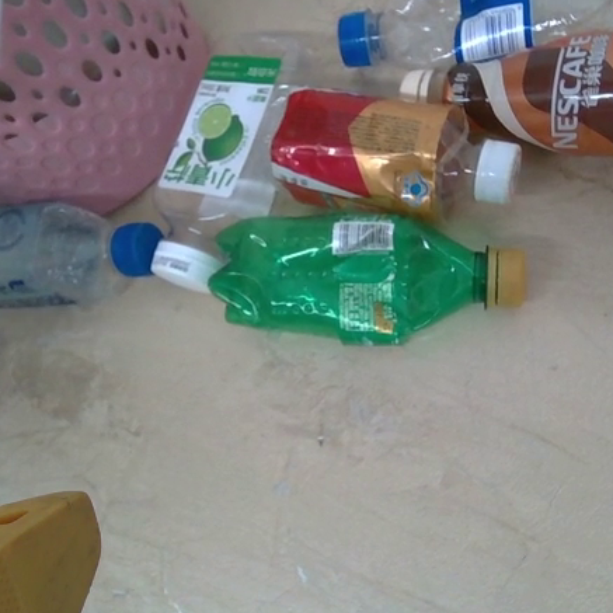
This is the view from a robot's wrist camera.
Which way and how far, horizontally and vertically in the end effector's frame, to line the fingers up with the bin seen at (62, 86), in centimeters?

The alignment correction needed for the bin seen at (62, 86) in the end effector's frame is 16.3 centimeters to the left and 5.3 centimeters up.

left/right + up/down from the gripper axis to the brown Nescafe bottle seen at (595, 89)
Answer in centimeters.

It's 10.0 centimeters to the right and 5.4 centimeters up.

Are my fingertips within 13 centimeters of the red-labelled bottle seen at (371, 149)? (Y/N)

N

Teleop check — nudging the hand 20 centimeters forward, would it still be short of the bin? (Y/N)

Y

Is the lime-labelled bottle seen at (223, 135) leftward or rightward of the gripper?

Looks like left.

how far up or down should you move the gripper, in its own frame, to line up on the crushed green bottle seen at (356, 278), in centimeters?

The gripper's vertical error to the crushed green bottle seen at (356, 278), expressed in its own frame, is 3.6 centimeters down.

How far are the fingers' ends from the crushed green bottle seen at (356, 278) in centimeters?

Approximately 19.8 centimeters.

